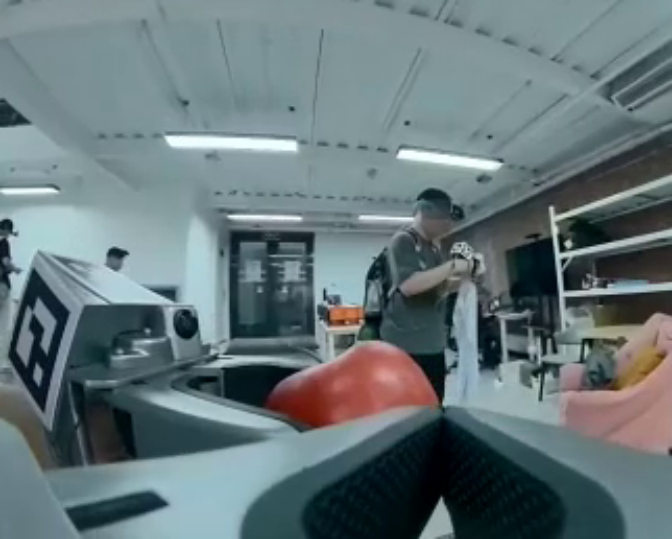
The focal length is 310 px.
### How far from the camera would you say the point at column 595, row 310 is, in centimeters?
It's 202.4 cm away.

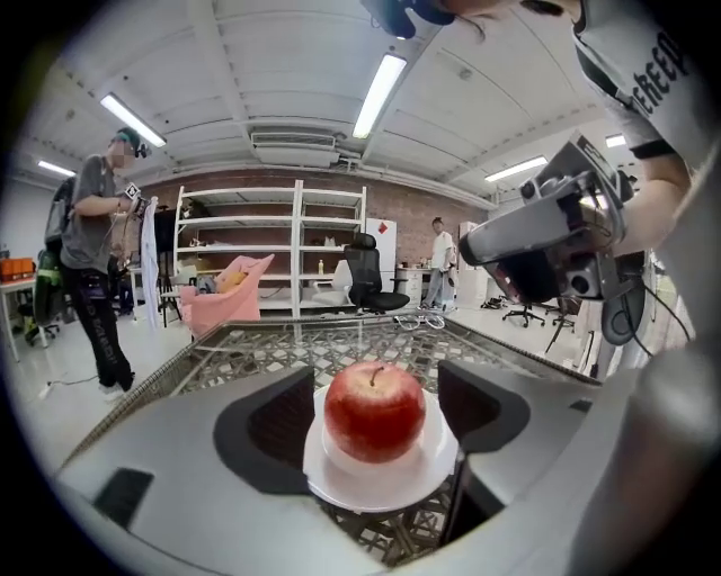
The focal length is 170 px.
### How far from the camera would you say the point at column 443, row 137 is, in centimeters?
It's 190.3 cm away.

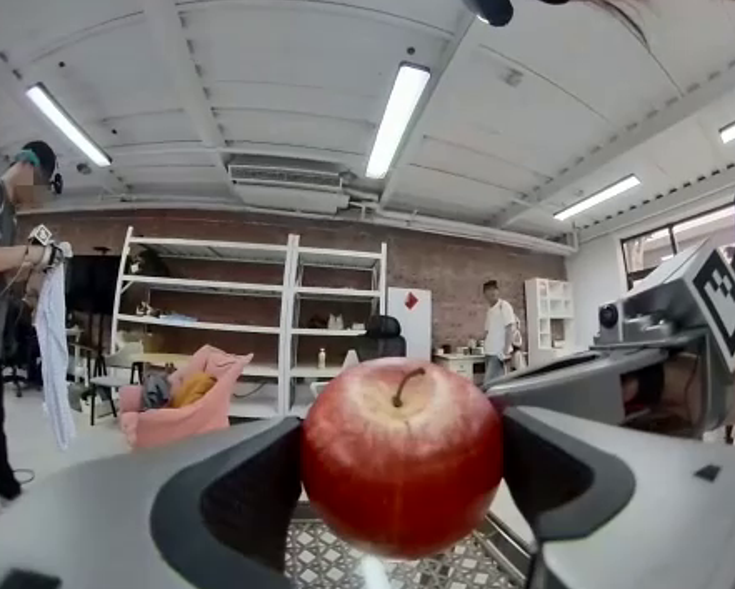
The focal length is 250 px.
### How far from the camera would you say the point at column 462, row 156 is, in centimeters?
It's 217.0 cm away.

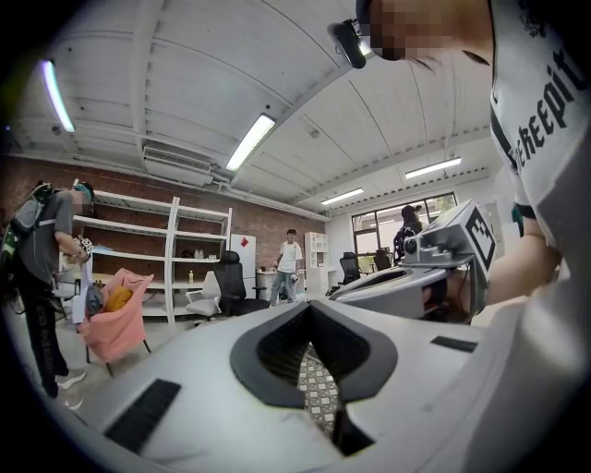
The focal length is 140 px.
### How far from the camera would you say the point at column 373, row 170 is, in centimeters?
It's 236.8 cm away.

